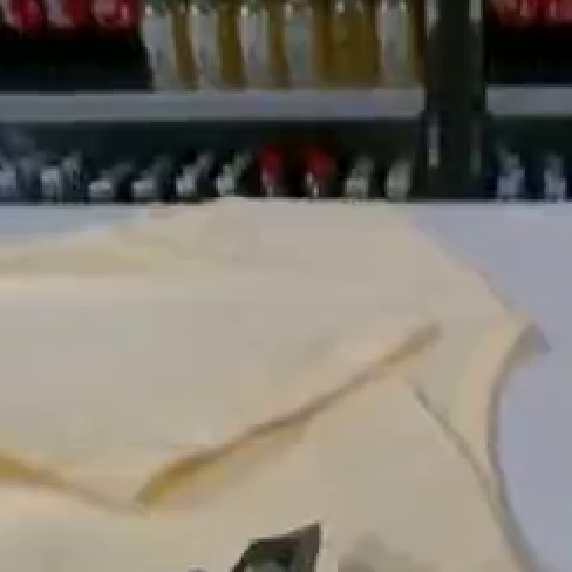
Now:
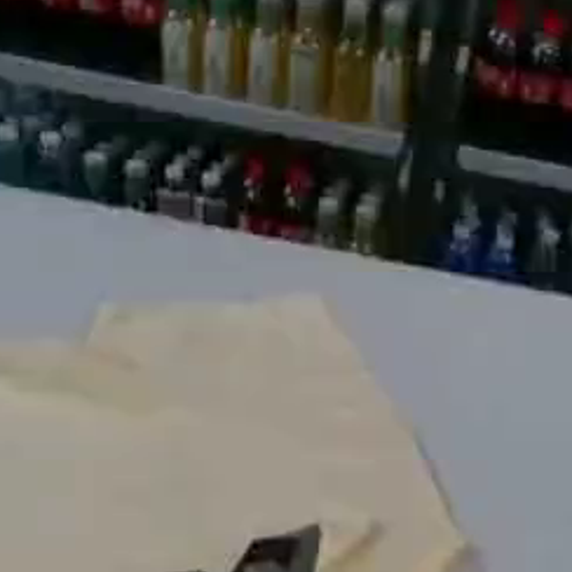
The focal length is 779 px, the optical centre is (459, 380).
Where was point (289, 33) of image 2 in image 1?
[277, 4]
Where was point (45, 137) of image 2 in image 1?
[46, 175]
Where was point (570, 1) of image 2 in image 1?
out of view
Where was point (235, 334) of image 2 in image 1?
[261, 316]
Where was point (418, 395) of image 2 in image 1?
[525, 349]
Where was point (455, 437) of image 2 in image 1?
out of view
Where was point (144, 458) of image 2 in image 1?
[146, 509]
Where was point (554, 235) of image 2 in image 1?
out of view
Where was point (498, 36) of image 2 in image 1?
out of view
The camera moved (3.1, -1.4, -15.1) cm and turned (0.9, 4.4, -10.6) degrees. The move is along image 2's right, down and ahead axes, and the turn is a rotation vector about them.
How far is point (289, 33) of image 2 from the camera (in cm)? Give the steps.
Match in image 1: (277, 4)
Lens distortion: small
With the camera's turn undone = (277, 4) rotated by (-0.9, -4.4, 10.6) degrees = (287, -20)
Disparity in y = -20 − 33 = -53 px
Pixels from centre = -20 − 380 = -400 px
Depth = (focal length × move down − pixels from centre × move ahead) / disparity = (779 × (-1.4) − (-400) × (-15.1)) / (-53) = (-1090.6 − 6040) / (-53) = -7130.6 / (-53) = 134.5 cm
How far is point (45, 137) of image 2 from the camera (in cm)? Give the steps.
Match in image 1: (46, 175)
Lens distortion: small
With the camera's turn undone = (46, 175) rotated by (-0.9, -4.4, 10.6) degrees = (15, 99)
Disparity in y = 99 − 137 = -38 px
Pixels from centre = 99 − 380 = -281 px
Depth = (focal length × move down − pixels from centre × move ahead) / disparity = (779 × (-1.4) − (-281) × (-15.1)) / (-38) = (-1090.6 − 4243.1) / (-38) = -5333.7 / (-38) = 140.4 cm
